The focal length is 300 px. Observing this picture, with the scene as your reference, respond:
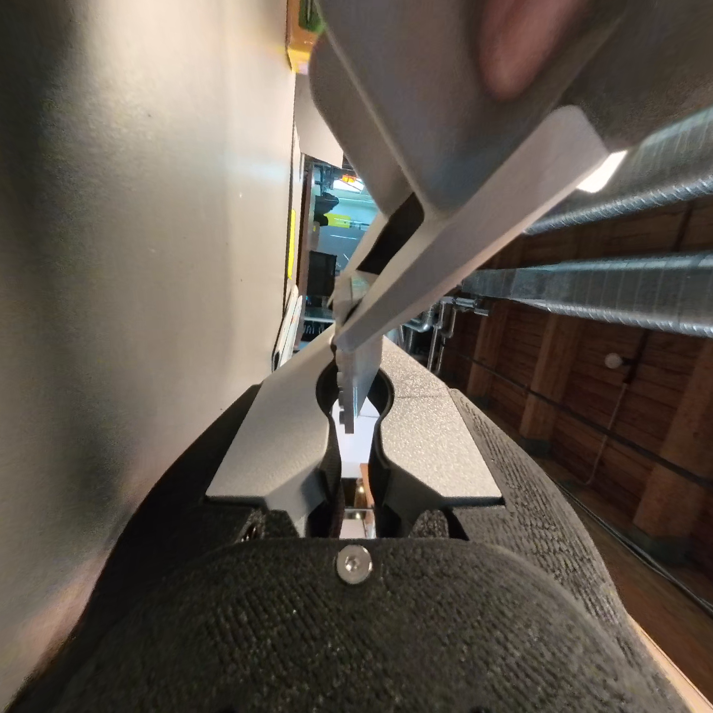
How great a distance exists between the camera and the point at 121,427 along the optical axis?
0.063 m

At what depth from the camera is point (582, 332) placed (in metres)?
2.987

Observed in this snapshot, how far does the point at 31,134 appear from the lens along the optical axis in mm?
39

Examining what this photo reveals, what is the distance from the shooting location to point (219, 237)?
0.370ft

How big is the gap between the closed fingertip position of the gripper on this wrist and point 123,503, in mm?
111

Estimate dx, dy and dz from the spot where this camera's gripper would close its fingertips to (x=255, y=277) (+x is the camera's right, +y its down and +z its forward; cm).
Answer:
(-6.1, -3.4, 2.8)

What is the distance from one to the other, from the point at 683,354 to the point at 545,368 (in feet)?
3.398

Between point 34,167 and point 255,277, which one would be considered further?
point 255,277

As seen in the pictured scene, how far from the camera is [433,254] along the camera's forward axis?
0.063 metres

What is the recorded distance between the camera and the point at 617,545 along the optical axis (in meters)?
2.125

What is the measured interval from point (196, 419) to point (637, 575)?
2.942 metres

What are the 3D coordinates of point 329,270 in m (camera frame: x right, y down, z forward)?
(-0.291, -0.919, 3.184)

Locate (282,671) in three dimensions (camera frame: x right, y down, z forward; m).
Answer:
(-0.010, 0.042, 0.040)

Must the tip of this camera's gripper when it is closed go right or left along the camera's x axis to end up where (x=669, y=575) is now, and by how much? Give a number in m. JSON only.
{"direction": "right", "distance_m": 1.932}

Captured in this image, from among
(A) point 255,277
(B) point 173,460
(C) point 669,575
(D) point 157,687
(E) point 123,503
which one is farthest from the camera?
(C) point 669,575

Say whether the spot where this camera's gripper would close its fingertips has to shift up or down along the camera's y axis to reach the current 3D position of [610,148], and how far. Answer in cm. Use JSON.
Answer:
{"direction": "up", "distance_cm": 2.2}

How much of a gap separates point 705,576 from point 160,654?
330.1cm

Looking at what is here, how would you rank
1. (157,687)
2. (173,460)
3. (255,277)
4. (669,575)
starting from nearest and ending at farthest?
(157,687), (173,460), (255,277), (669,575)

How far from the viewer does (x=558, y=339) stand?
9.936 ft

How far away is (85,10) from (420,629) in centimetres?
10.5

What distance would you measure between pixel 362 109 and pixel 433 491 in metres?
0.107

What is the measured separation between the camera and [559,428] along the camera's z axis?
124.30 inches

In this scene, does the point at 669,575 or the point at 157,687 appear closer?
the point at 157,687

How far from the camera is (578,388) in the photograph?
2989mm

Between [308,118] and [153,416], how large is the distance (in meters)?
0.435

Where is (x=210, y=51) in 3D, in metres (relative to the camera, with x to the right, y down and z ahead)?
(-0.045, -0.093, 0.091)

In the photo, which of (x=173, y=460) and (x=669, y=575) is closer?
(x=173, y=460)
